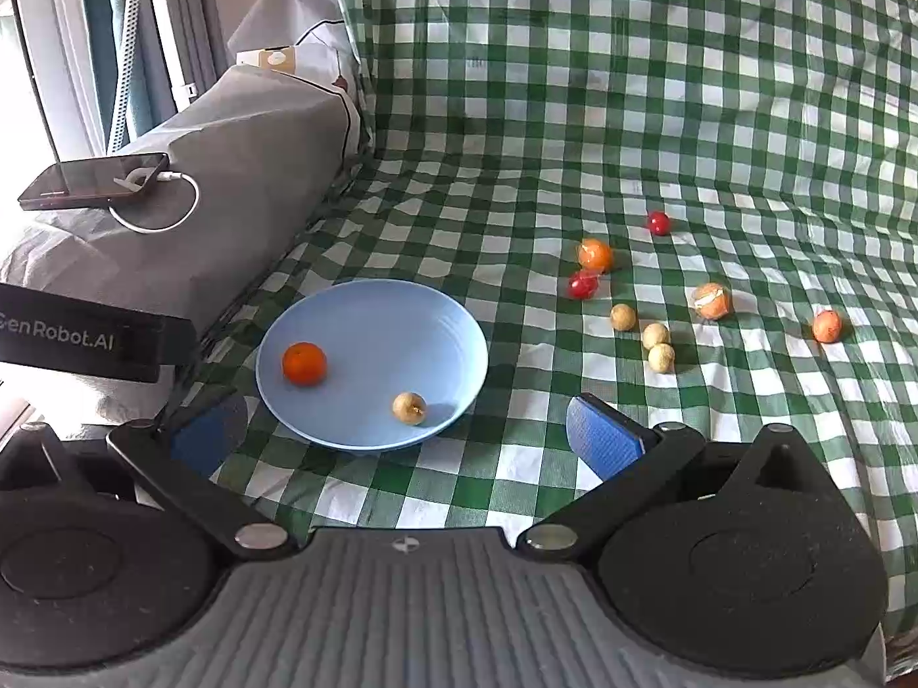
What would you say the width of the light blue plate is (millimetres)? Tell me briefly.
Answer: About 191mm.
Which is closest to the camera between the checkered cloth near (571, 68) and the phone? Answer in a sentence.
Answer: The closer one is the phone.
